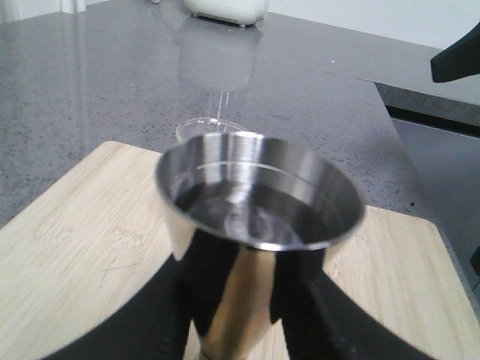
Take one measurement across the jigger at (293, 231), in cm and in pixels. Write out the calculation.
Real size ≈ 4.2 cm
Edge pixels: (174, 257), (362, 217)
Size in pixels = √((362 - 174)² + (257 - 217)²) = 192 px
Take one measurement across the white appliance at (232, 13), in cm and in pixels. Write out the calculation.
Real size ≈ 17.7 cm
Edge pixels: (193, 13), (265, 13)
Size in pixels = 265 - 193 = 72 px
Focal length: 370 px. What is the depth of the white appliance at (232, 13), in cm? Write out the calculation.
Distance = focal length · real size / size in pixels = 370 · 17.7 / 72 = 91.0 cm
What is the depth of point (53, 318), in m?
0.172
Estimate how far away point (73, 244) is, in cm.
21.2
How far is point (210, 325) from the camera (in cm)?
9.2
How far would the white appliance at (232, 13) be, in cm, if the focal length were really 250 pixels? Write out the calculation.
Distance = focal length · real size / size in pixels = 250 · 17.7 / 72 = 61.5 cm
